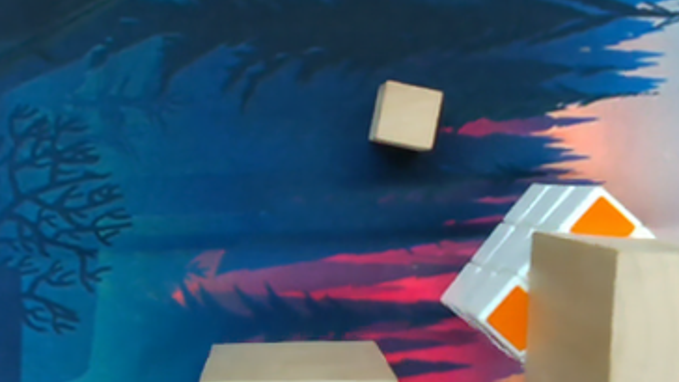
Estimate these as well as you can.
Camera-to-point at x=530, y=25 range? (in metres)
~0.312 m.
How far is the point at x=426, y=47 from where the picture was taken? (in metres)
~0.308 m.
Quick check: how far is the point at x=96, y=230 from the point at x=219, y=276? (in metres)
~0.047 m.
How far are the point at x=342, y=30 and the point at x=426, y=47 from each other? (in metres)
~0.031 m.
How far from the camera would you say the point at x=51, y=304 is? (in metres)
~0.297 m.
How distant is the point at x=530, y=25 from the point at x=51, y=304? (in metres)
~0.200 m.
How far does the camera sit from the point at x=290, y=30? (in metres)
~0.303 m.
